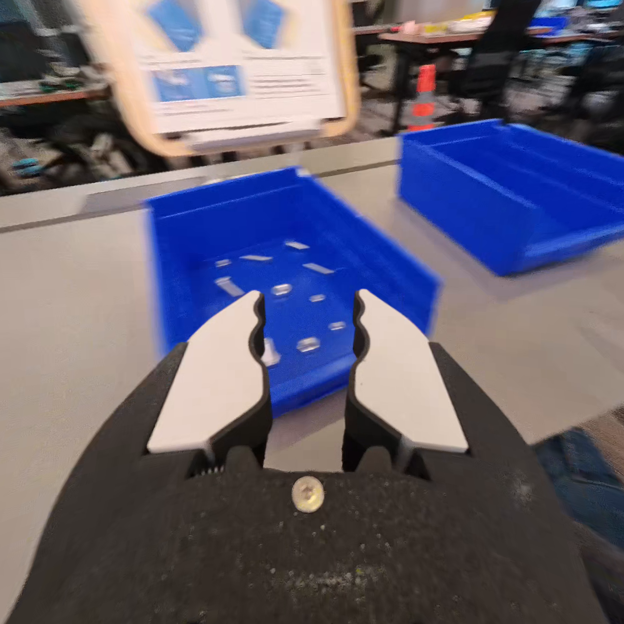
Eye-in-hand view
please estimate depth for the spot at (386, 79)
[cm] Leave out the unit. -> 419.1
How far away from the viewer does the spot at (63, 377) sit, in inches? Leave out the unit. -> 11.0
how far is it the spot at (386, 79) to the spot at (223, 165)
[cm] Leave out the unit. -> 508.1
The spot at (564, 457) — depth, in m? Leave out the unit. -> 0.315
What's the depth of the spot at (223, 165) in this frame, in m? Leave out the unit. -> 0.656
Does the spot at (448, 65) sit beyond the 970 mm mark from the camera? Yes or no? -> yes
